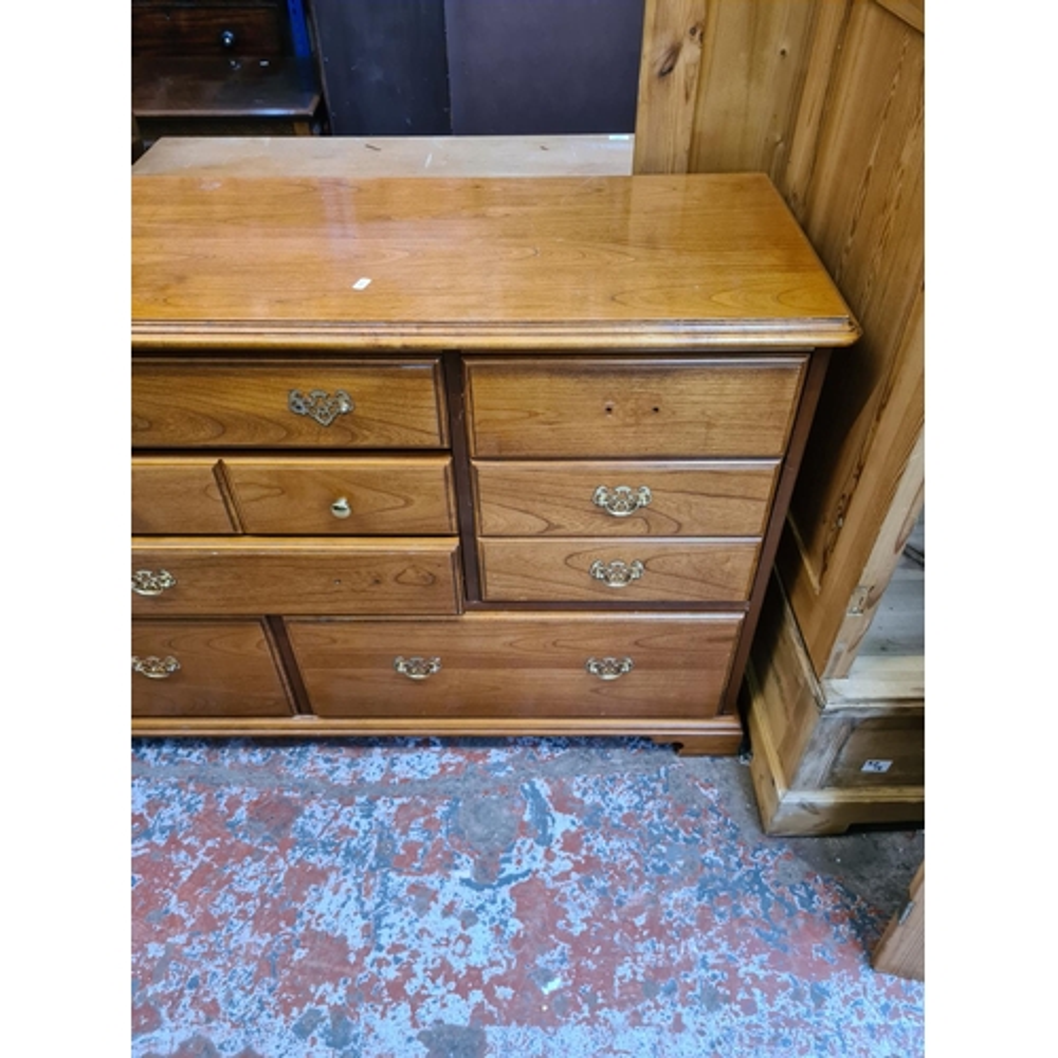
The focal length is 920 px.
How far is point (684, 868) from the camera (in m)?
1.569
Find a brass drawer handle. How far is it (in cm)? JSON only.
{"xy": [320, 405], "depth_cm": 124.1}
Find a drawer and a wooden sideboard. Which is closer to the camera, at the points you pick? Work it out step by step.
Drawer: pixel (517, 665), depth ≈ 159.0 cm
Wooden sideboard: pixel (462, 453), depth ≈ 129.8 cm
Comparison: 129.8 < 159.0
Closer to the camera: wooden sideboard
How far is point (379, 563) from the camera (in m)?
1.413
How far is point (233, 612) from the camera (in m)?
1.489
